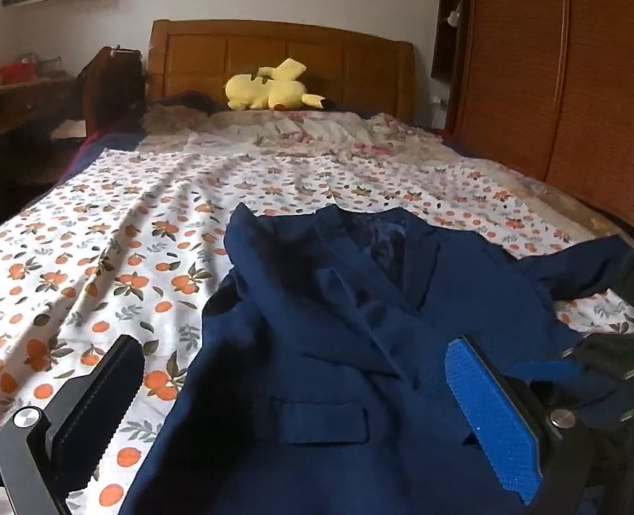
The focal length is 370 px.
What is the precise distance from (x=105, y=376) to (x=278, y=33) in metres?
2.096

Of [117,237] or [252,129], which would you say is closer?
[117,237]

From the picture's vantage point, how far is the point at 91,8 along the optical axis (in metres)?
1.478

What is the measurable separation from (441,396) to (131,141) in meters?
1.223

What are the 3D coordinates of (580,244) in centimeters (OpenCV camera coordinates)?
(57.4, -1.8, 66.3)

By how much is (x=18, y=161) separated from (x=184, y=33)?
1.117 metres

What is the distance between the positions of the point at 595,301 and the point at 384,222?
44.0 cm

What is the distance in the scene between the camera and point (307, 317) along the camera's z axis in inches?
15.80

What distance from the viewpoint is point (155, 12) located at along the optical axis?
1.600 metres

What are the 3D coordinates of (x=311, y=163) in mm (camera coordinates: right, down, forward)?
(-15, -288, 1115)

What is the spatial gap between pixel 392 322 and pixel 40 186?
1.175m

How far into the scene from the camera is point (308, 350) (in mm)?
366

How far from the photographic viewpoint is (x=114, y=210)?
65.8 cm

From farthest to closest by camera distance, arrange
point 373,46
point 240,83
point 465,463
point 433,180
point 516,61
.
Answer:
point 373,46
point 240,83
point 516,61
point 433,180
point 465,463

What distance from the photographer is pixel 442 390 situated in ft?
1.075

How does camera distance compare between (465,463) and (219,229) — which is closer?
(465,463)

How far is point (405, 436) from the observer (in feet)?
0.931

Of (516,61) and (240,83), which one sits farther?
(240,83)

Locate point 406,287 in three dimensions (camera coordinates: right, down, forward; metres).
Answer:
(0.128, 0.043, 0.523)

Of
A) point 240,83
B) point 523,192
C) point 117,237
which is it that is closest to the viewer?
point 117,237

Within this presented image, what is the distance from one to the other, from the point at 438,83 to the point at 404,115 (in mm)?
398

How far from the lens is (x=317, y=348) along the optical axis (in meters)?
0.369

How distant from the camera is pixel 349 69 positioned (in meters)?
1.896
